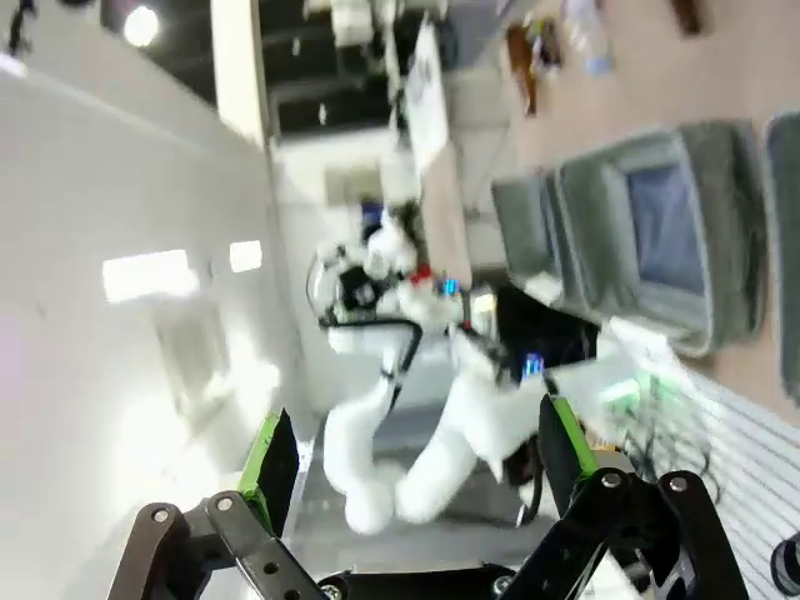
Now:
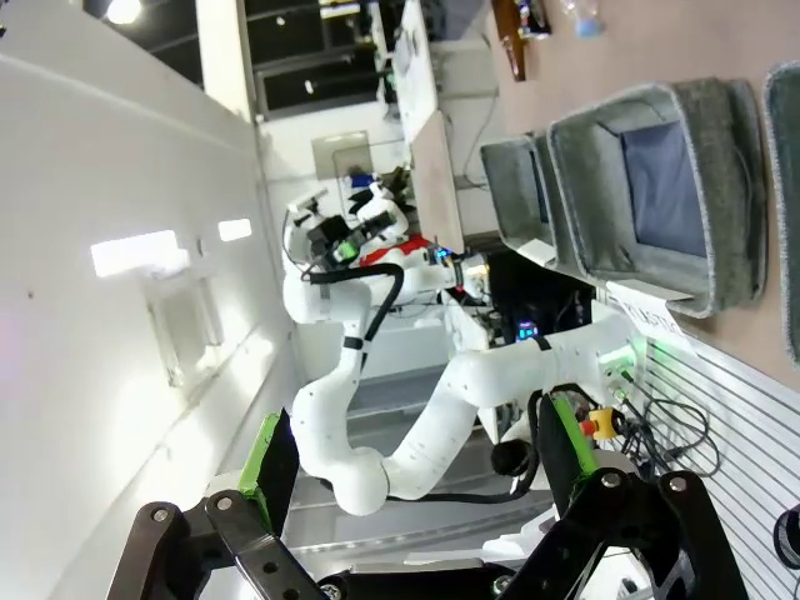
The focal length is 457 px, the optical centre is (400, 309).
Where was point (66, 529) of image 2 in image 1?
[66, 542]
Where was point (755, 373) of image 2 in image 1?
[755, 407]
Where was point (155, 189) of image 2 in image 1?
[167, 210]
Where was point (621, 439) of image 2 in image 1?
hidden
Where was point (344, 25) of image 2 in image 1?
[358, 51]
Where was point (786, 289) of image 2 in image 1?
[781, 326]
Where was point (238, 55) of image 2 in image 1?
[252, 79]
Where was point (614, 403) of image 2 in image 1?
[617, 438]
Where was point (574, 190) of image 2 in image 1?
[580, 228]
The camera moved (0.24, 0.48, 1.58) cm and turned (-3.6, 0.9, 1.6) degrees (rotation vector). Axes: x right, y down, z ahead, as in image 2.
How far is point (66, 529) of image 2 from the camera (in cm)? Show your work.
In image 1: (66, 542)
Lens distortion: too large to triangulate
Depth by eye ≈ 125.1 cm
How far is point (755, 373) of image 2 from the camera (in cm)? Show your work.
In image 1: (755, 407)
Lens distortion: too large to triangulate
Depth by eye ≈ 52.1 cm
